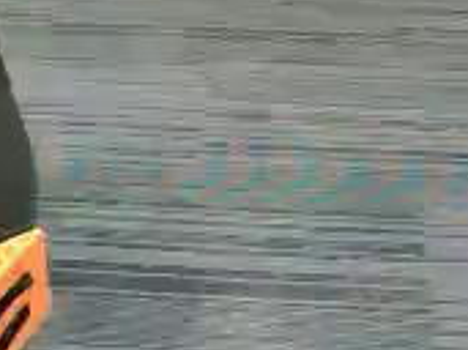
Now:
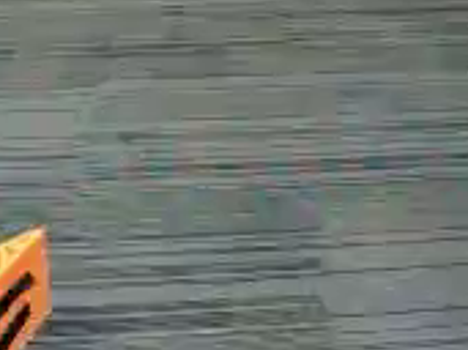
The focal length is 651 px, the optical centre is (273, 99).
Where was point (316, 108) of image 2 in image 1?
[422, 101]
